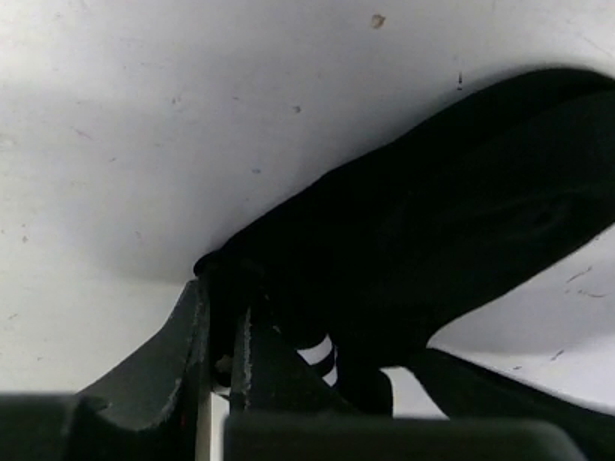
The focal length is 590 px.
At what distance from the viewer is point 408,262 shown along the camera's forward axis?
0.158 metres

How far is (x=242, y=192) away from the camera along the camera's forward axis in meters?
0.134

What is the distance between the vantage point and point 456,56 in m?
0.122

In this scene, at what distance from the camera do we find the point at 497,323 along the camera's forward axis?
0.674ft

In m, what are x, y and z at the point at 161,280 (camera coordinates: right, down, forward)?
(-0.037, 0.013, 0.147)

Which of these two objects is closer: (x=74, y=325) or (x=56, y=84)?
(x=56, y=84)

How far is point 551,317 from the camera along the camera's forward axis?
211 mm

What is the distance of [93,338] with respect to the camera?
0.157 meters

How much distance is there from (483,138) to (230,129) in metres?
0.057

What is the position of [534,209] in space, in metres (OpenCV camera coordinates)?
(0.058, -0.005, 0.155)

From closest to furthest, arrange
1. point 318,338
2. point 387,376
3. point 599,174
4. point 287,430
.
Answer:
point 287,430 < point 599,174 < point 318,338 < point 387,376

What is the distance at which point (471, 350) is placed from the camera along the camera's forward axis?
0.215 m

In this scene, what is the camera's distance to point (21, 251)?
12.9cm

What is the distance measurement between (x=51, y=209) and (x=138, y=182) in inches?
0.79

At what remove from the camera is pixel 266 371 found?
3.47 inches

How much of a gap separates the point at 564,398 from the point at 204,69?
0.231 m

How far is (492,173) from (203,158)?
0.223 ft

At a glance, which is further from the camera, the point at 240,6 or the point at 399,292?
the point at 399,292

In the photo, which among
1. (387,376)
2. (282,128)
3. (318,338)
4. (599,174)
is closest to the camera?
(282,128)

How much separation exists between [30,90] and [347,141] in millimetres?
66

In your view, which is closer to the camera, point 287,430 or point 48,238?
point 287,430

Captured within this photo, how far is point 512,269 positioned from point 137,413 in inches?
5.13

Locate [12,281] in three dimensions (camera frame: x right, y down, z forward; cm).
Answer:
(-7.0, 1.2, 13.4)
